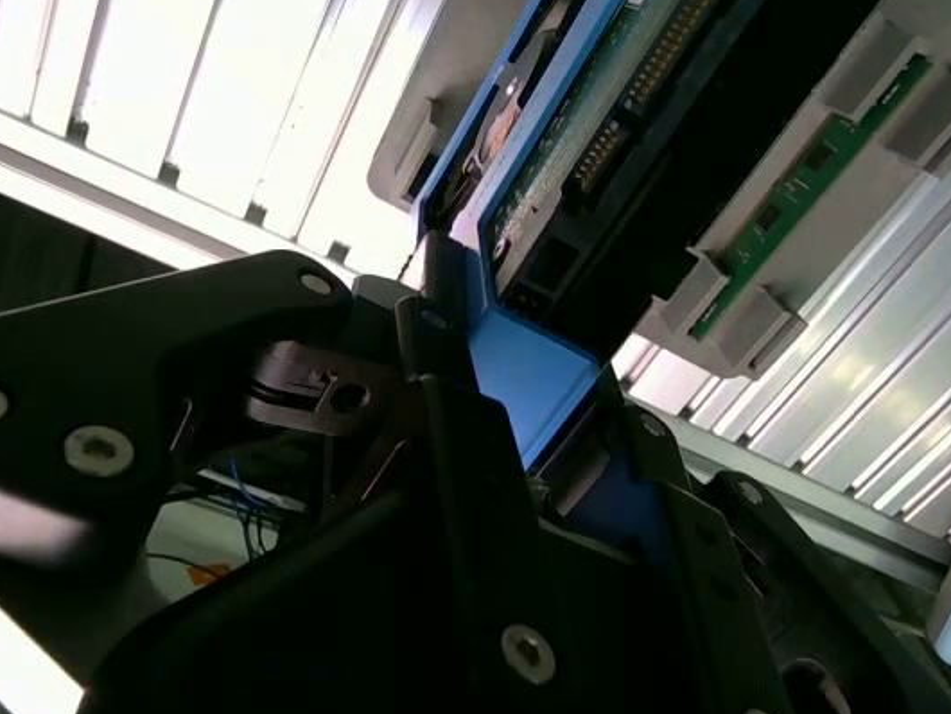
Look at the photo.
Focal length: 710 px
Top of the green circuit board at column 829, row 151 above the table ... 1.1 in
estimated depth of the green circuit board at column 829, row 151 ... 11.1 in
